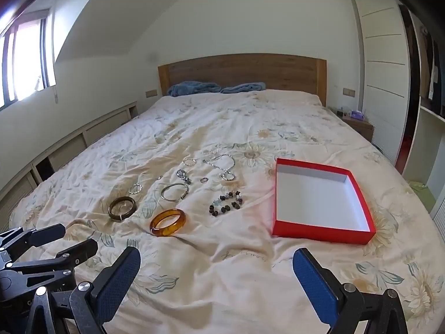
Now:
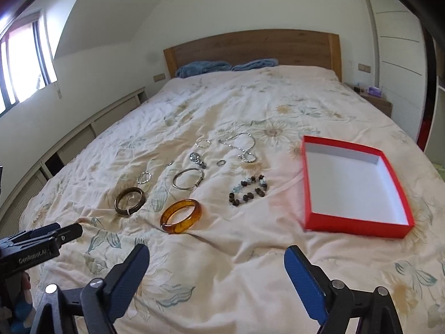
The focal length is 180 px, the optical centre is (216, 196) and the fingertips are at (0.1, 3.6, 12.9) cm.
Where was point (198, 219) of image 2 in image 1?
[182, 225]
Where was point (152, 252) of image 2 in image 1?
[142, 251]
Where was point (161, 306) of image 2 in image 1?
[149, 292]
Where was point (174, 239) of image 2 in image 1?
[162, 240]
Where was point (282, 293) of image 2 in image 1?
[252, 284]
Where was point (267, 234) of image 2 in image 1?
[240, 238]
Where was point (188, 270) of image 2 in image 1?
[173, 264]
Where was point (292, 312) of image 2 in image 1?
[261, 297]
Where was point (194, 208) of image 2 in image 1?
[180, 217]
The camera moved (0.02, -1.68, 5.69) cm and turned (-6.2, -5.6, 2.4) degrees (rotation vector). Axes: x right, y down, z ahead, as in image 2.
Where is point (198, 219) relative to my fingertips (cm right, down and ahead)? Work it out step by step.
Same point in image 1: (182, 225)
Lens distortion: small
Corrected for the turn = (182, 225) rotated by (6.2, 5.6, -2.4) degrees = (201, 206)
Shift in y = 206 - 219 = -13 px
Pixels from centre = 206 - 196 = 10 px
Depth = (focal length * move down - pixels from centre * move ahead) / shift = (180 * (-1.68) - 10 * 5.69) / (-13) = (-302.4 - 56.9) / (-13) = -359.3 / (-13) = 27.6 cm
Right of the camera ~ -2.9 cm
Down from the camera ~ 3.7 cm
Offset = (right, down, depth) - fingertips = (-2.9, 3.7, 27.6) - (0.1, 3.6, 12.9) = (-3.0, 0.1, 14.7) cm
Between the fingers? no
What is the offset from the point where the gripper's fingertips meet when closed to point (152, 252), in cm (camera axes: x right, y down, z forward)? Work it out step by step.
Same point in image 1: (142, 251)
Lens distortion: too large to triangulate
Depth by eye ~ 25.1 cm
Right of the camera ~ -9.7 cm
Down from the camera ~ 8.6 cm
Offset = (right, down, depth) - fingertips = (-9.7, 8.6, 25.1) - (0.1, 3.6, 12.9) = (-9.8, 5.0, 12.2) cm
Between the fingers? no
